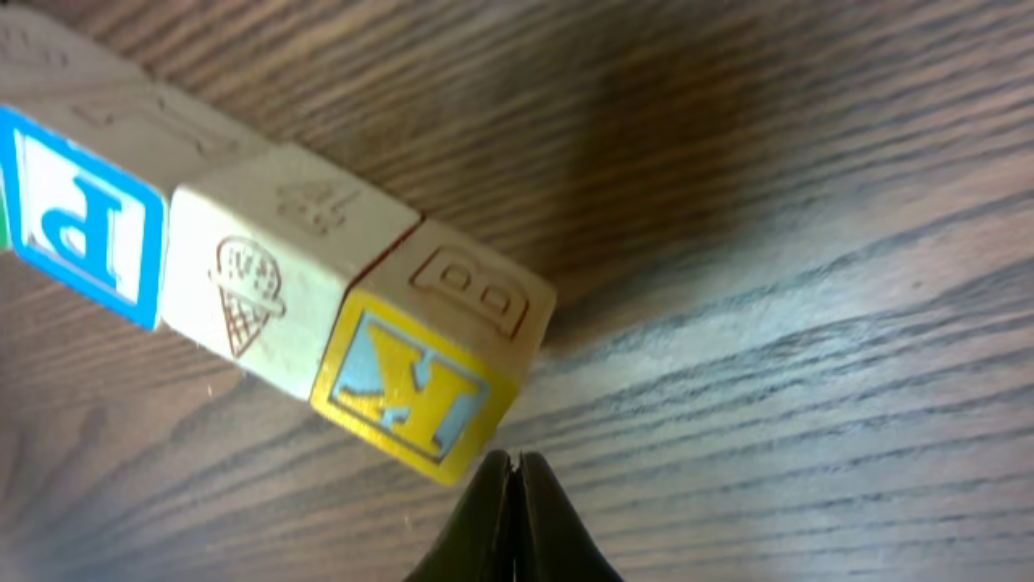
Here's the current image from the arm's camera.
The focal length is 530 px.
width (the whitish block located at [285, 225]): 3.1 centimeters
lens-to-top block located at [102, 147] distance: 8.4 centimeters
